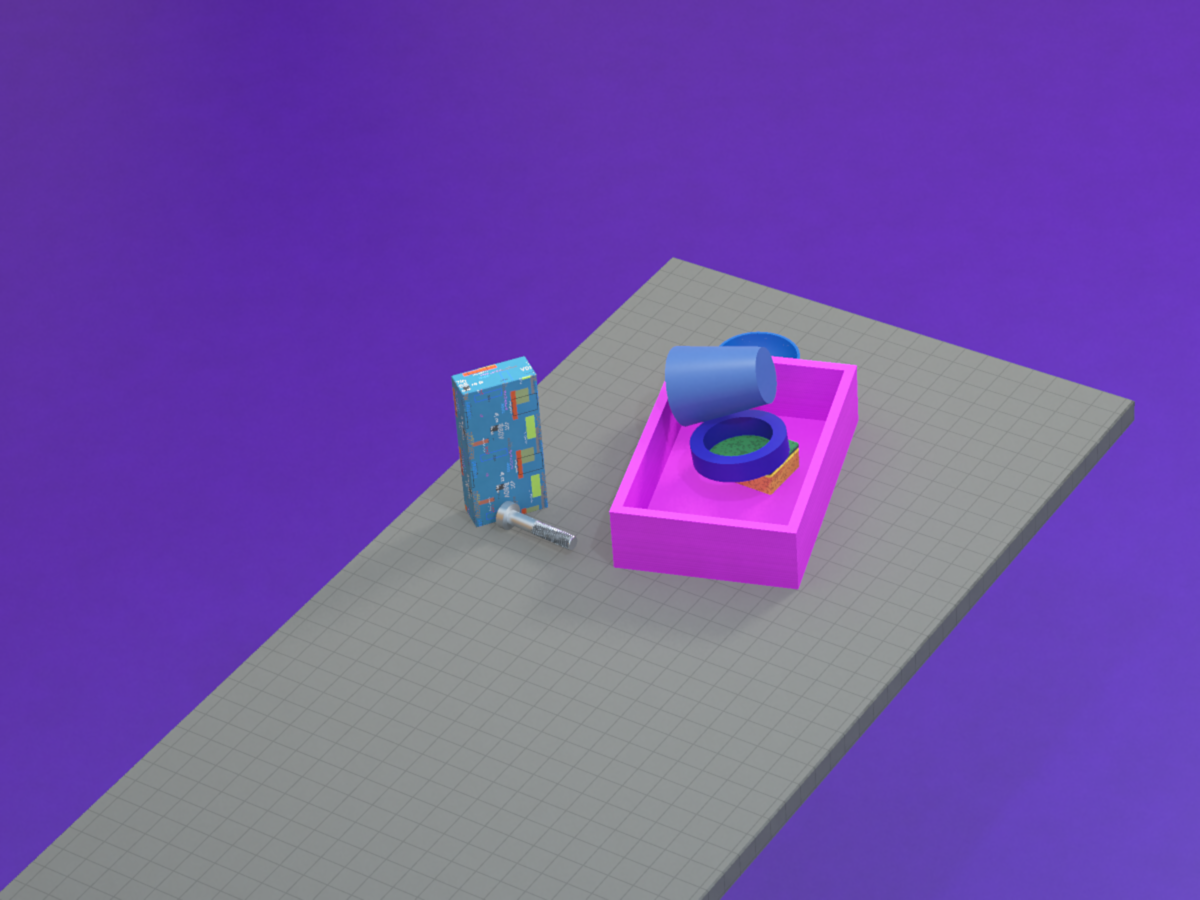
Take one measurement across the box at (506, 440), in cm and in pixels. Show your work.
Physical size ≈ 8.9 cm
Edge pixels: (459, 445), (541, 437)
Size in the image = √((541 - 459)² + (445 - 437)²) = 82 px
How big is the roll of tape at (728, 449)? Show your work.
Physical size ≈ 10.4 cm
Edge pixels: (692, 459), (787, 435)
Size in the image = √((787 - 692)² + (459 - 435)²) = 98 px
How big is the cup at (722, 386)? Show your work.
Physical size ≈ 11.9 cm
Edge pixels: (666, 386), (776, 386)
Size in the image = 776 - 666 = 110 px
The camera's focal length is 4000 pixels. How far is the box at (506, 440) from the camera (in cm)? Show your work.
Distance from the camera = focal length · physical size / size in the image = 4000 · 8.9 / 82 = 434.1 cm
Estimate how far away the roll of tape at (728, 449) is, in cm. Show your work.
Distance from the camera = focal length · physical size / size in the image = 4000 · 10.4 / 98 = 424.5 cm
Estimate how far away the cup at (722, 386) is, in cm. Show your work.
Distance from the camera = focal length · physical size / size in the image = 4000 · 11.9 / 110 = 432.7 cm
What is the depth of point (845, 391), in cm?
432.4
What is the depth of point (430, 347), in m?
5.652
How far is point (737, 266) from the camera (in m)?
5.765
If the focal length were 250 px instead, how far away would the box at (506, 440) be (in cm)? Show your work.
Distance from the camera = focal length · physical size / size in the image = 250 · 8.9 / 82 = 27.1 cm
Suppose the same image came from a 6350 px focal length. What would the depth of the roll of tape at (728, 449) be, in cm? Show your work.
Distance from the camera = focal length · physical size / size in the image = 6350 · 10.4 / 98 = 673.9 cm
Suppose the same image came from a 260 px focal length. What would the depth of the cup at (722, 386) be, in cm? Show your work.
Distance from the camera = focal length · physical size / size in the image = 260 · 11.9 / 110 = 28.1 cm
